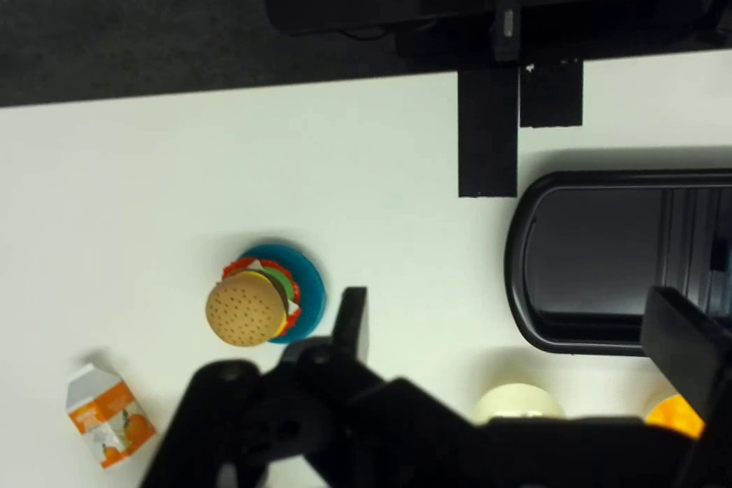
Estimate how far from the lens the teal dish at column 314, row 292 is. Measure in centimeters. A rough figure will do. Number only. 48
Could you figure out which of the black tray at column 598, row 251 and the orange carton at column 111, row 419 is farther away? orange carton
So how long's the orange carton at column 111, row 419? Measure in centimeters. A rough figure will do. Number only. 11
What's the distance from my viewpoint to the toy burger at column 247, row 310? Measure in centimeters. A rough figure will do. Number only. 44
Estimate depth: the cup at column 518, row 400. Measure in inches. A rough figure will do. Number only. 18
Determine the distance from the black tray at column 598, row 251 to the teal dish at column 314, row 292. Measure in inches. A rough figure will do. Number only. 10
